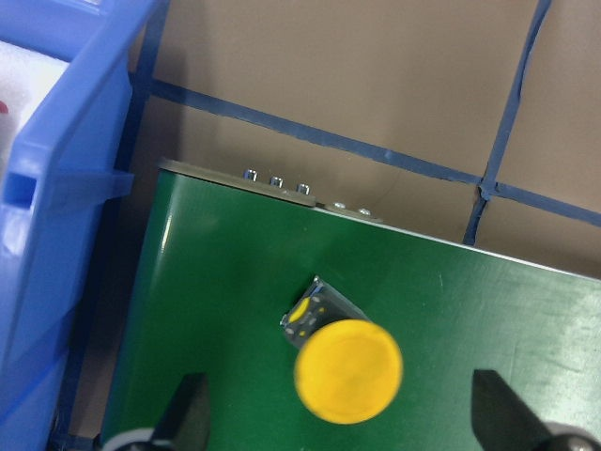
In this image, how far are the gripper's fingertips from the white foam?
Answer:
Distance is 22.3 centimetres.
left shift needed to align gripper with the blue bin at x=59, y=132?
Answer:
Yes
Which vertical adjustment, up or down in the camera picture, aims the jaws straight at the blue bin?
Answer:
The gripper should go up.
